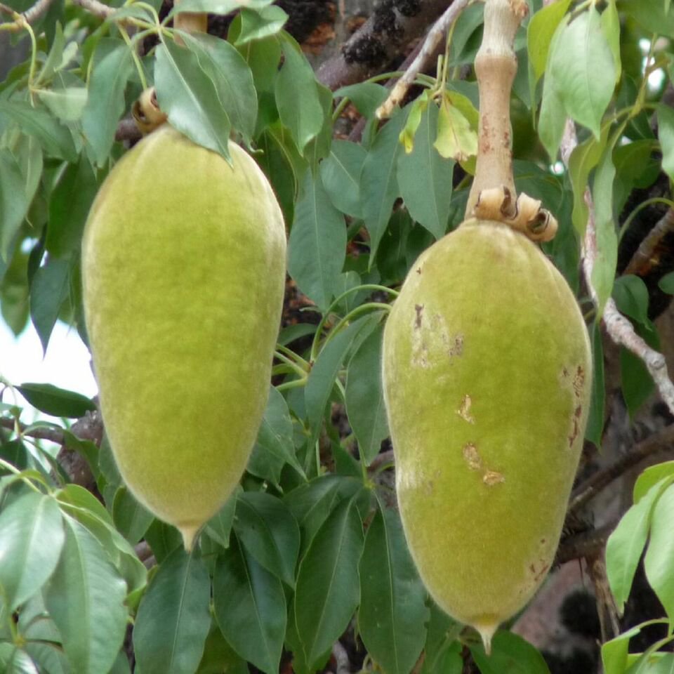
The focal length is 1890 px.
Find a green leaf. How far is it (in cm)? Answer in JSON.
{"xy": [328, 580], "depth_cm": 110.4}
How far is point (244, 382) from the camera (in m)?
0.778
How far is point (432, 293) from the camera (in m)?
0.784
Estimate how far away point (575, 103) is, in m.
0.853
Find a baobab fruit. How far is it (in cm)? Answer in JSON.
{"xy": [485, 415], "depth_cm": 75.8}
